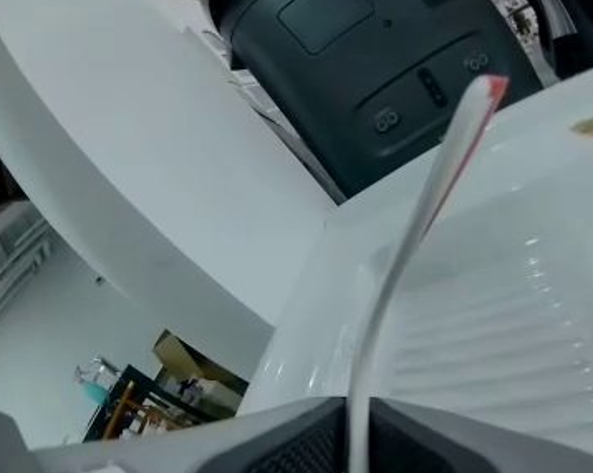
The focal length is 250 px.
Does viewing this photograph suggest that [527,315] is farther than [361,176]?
No

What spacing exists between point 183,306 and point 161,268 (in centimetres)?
5.7

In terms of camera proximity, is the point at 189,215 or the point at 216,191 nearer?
the point at 189,215

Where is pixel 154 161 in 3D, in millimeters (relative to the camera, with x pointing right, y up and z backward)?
(-129, 69, -221)

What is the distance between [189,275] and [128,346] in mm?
3781

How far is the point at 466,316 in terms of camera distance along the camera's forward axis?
0.16m

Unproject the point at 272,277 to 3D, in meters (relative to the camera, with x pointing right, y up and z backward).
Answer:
(-0.025, -0.040, -0.252)

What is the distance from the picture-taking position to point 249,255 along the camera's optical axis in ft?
0.81

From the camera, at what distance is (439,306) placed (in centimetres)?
18.2

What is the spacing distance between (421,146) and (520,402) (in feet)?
1.64

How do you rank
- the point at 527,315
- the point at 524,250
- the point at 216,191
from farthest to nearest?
the point at 216,191 → the point at 524,250 → the point at 527,315

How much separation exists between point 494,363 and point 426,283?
101 mm

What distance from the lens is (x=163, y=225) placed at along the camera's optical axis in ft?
0.67

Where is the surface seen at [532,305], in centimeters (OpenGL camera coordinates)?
(16.3, -4.4, -12.1)

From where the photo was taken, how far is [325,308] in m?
0.21

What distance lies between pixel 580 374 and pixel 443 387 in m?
0.09

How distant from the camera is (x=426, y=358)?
0.16 metres

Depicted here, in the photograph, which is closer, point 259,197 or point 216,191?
point 216,191

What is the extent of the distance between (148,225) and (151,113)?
0.399 ft

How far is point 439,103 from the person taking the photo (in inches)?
16.81

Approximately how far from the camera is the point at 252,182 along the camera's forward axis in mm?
291

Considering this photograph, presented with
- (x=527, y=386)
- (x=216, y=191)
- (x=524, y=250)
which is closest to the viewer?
(x=527, y=386)

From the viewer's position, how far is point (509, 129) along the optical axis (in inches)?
7.33
